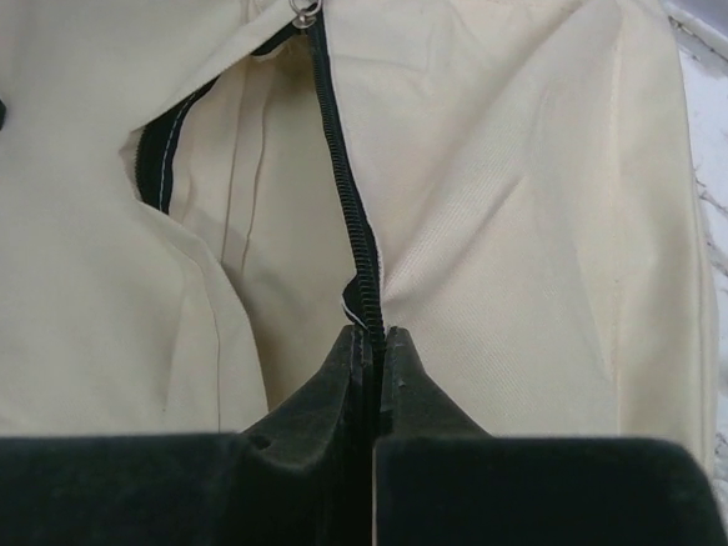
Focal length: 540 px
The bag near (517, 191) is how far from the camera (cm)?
about 23.4 cm
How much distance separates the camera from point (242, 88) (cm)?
about 28.0 cm
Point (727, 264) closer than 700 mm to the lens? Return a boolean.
true
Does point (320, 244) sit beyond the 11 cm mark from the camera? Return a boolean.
true
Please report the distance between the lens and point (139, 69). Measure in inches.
about 10.7 in
